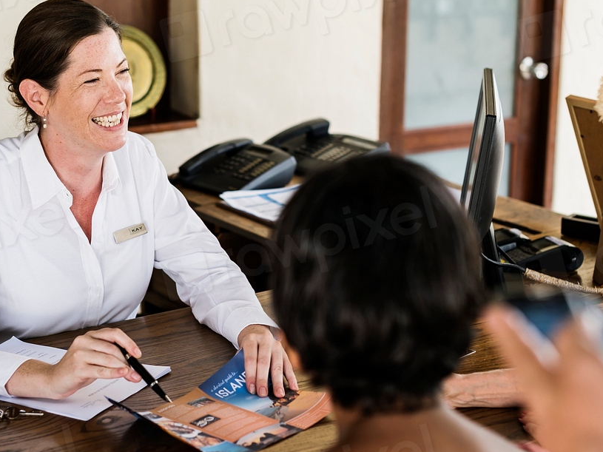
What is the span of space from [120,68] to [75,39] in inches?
5.0

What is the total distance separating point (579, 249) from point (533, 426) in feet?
2.85

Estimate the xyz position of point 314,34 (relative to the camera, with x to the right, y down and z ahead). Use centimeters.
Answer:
(5, -78, 364)

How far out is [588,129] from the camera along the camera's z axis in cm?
209

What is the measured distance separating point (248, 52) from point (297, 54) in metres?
0.23

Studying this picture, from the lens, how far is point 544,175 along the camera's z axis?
4497mm

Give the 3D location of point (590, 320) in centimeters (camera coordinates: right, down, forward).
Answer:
(20, 6, 63)

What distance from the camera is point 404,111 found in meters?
4.07

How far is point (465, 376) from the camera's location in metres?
1.44

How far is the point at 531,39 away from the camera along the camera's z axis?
430 centimetres

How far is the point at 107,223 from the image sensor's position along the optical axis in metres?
1.91

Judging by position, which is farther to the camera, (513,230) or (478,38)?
(478,38)

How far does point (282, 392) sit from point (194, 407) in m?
0.16

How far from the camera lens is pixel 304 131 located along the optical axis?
121 inches

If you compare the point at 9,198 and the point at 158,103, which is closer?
the point at 9,198

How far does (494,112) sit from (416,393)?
90 cm

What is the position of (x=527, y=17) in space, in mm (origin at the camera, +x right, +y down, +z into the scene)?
(1057, -980, 4262)

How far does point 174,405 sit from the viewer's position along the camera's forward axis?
4.54ft

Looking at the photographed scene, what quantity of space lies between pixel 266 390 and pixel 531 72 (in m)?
3.25

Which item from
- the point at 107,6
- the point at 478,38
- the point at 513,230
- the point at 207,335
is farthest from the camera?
the point at 478,38

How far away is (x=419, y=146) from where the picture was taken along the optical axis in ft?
13.6

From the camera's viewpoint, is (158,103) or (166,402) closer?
(166,402)

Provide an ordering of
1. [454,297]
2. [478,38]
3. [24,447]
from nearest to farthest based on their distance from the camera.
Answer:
1. [454,297]
2. [24,447]
3. [478,38]
